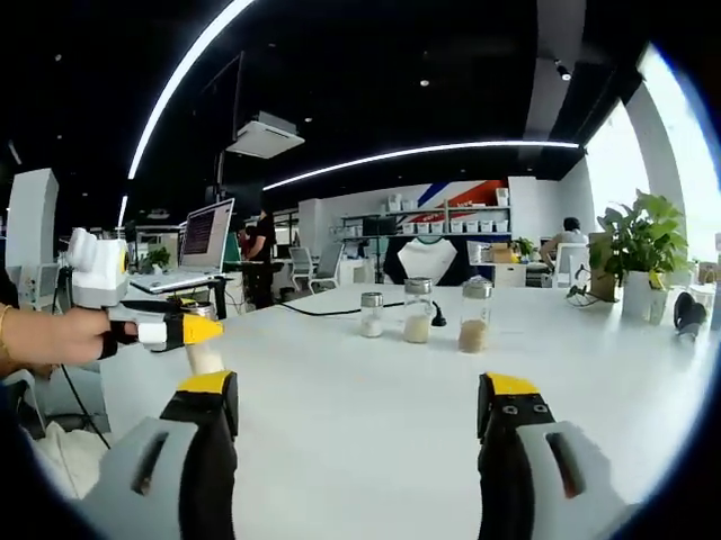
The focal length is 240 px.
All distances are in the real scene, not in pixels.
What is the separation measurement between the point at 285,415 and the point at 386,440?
0.11 metres

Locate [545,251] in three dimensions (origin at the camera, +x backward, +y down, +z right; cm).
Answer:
(-189.1, -18.2, 196.0)

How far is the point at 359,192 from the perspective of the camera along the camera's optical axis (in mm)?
5731

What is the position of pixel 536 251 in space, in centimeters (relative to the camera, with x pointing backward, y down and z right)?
(-239.9, -22.4, 229.8)

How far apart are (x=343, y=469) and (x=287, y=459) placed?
50 mm

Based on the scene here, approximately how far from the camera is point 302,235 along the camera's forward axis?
5.78m

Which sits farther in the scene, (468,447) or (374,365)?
(374,365)

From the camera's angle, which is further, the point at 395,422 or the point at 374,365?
the point at 374,365

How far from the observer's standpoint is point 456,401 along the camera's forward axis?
23.0 cm

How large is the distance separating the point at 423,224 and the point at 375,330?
494.4cm

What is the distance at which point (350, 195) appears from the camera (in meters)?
5.83

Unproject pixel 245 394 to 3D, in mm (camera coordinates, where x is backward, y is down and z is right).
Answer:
(-252, 163, -145)

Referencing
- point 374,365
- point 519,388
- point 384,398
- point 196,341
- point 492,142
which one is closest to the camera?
point 519,388

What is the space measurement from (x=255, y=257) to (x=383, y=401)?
2.14 metres

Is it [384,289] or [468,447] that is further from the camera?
[384,289]

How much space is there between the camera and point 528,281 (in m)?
2.31

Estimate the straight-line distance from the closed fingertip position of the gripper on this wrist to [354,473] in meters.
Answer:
0.11

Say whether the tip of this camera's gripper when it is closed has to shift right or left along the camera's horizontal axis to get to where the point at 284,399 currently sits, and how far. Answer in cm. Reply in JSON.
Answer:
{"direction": "left", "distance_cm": 10.0}

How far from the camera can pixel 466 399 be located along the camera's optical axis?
22.9 centimetres

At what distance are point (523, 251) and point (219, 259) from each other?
10.410 feet

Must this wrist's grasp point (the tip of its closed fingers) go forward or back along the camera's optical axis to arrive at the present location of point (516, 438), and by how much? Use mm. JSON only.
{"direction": "back", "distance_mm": 81}

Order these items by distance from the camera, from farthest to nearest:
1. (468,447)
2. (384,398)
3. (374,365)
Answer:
(374,365) > (384,398) > (468,447)

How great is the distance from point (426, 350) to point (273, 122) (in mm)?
3125

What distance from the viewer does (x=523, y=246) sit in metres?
2.50

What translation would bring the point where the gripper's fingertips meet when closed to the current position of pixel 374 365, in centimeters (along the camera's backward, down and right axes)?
(-22.0, 9.4, 1.6)

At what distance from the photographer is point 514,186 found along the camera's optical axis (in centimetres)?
395.5

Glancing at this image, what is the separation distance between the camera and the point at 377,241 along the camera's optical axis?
3934mm
